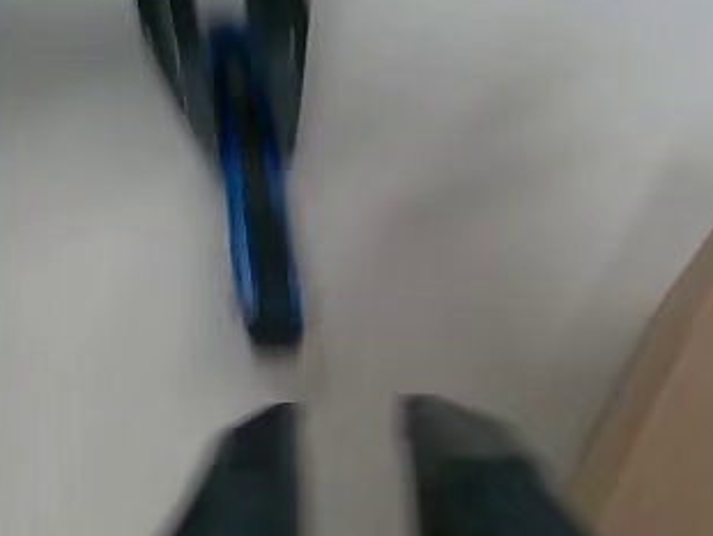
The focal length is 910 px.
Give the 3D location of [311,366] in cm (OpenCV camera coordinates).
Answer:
(-1.0, 2.1, 19.5)

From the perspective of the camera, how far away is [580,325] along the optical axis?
0.690 ft

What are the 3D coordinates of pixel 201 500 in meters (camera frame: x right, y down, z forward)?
(-0.013, 0.019, 0.074)

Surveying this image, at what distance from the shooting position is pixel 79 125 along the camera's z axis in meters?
0.23

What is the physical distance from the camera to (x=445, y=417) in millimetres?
91

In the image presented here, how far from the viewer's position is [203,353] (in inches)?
7.68

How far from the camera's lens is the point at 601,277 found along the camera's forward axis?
8.63 inches

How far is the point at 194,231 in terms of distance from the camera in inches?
8.38

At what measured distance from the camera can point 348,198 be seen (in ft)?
0.73

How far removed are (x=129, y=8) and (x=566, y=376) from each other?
0.500ft

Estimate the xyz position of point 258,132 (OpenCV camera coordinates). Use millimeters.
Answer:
(-24, -34, 228)

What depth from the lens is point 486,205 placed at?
228 mm

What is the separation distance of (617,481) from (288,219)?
0.365 feet

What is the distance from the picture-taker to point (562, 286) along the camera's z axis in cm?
21.6

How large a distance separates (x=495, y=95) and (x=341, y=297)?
79 mm
